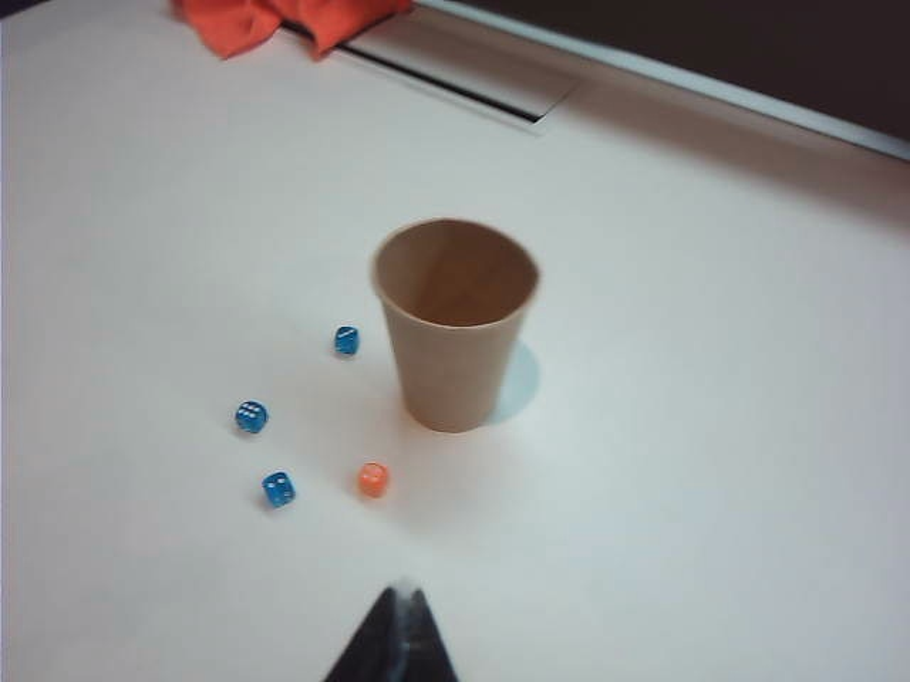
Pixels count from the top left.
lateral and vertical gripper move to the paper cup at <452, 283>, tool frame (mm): 1 to the left, then 68 down
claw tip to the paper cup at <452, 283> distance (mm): 248
